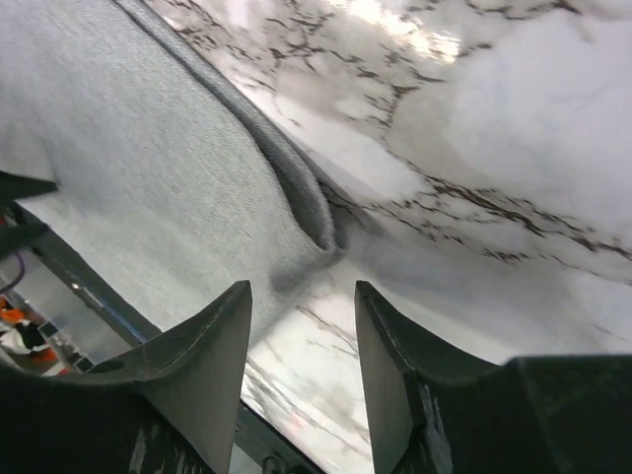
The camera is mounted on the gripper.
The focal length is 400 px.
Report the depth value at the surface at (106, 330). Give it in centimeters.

About 53.7 centimeters

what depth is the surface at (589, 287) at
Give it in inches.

About 4.2 inches

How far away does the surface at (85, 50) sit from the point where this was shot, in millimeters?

About 182 millimeters

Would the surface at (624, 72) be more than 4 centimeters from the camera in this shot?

Yes

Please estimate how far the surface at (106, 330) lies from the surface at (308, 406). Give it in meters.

About 0.386 meters

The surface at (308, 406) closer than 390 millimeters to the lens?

Yes

